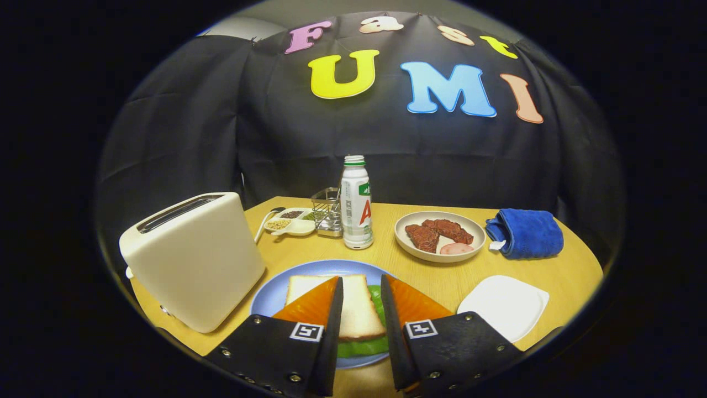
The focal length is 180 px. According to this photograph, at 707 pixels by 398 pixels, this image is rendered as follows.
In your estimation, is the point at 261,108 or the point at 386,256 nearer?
the point at 386,256

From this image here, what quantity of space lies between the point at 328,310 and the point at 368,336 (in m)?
0.10

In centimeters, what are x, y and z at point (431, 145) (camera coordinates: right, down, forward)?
(25.3, -24.3, 55.9)

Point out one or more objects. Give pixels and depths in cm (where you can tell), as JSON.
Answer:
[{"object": "toaster", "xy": [193, 260]}, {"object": "bench", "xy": [425, 276], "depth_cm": 26.7}]

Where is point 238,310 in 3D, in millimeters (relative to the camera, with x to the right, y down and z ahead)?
(-178, 177, 177)

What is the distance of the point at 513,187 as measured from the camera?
512 millimetres

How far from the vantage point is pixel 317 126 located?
2.073 ft

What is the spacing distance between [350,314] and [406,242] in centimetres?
22.5

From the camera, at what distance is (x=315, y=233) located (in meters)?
0.43

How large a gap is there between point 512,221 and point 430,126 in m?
0.45

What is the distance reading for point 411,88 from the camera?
0.51m

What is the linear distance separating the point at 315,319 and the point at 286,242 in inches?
13.33

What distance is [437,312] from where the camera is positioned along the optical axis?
80 mm

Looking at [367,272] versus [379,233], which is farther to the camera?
[379,233]

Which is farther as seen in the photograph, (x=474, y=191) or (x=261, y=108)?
(x=261, y=108)

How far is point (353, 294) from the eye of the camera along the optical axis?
8.08 inches

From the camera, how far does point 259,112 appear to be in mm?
661

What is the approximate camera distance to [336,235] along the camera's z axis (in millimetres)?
412
